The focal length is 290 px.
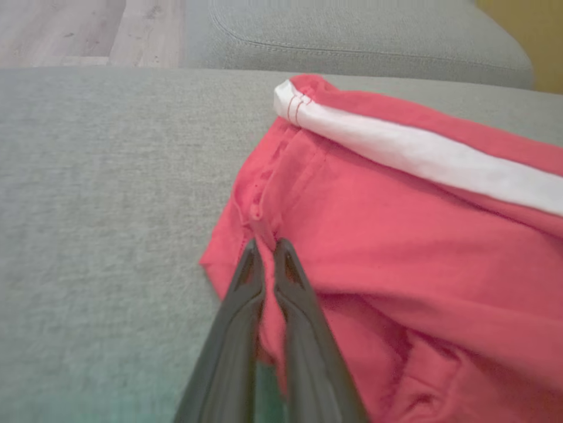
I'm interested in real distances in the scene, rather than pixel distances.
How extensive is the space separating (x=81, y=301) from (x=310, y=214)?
9.4 cm

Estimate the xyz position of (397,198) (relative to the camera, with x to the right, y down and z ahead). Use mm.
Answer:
(57, -6, 144)

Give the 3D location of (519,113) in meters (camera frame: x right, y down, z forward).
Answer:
(0.220, -0.091, 0.269)

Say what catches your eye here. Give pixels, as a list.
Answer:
- red cloth (420,246)

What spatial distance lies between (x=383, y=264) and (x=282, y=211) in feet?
0.151

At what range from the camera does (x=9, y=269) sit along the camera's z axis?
0.094m

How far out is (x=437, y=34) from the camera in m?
0.443

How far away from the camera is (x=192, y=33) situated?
0.379m

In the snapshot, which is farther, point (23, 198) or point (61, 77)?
point (61, 77)

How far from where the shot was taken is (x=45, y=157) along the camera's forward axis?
12.8cm

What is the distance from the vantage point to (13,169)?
4.77 inches

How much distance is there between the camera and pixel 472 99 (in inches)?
10.69

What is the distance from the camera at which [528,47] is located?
0.537 meters

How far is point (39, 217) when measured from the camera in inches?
4.27

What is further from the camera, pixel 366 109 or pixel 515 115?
pixel 515 115

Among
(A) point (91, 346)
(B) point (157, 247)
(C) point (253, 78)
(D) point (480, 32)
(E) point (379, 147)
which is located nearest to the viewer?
(A) point (91, 346)

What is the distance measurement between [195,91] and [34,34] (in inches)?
44.43

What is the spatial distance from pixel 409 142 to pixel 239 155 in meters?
0.090
